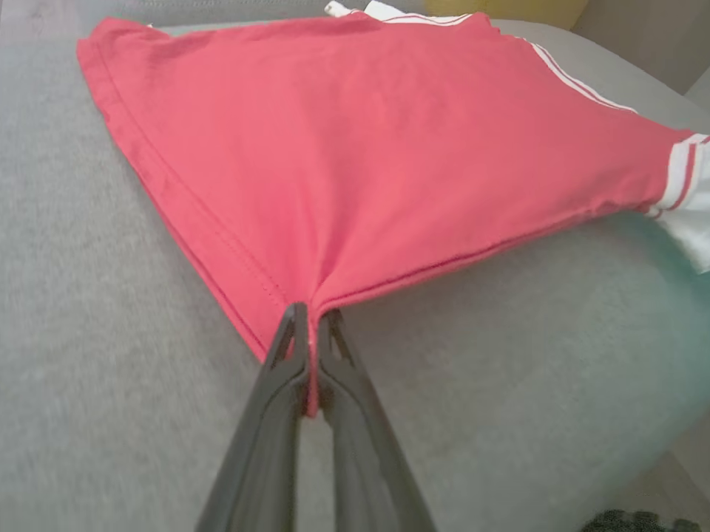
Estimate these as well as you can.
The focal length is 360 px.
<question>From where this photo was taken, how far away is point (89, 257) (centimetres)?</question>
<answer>Around 15.6 cm.</answer>
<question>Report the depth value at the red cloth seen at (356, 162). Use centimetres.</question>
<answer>Around 22.3 cm.</answer>
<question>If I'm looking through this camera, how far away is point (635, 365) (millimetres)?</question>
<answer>Around 225 mm.</answer>
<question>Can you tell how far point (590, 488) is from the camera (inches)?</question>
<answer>Around 7.1 in.</answer>
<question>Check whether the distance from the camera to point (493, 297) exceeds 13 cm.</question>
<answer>Yes.</answer>
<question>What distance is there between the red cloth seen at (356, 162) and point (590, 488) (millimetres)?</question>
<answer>Around 212 mm.</answer>
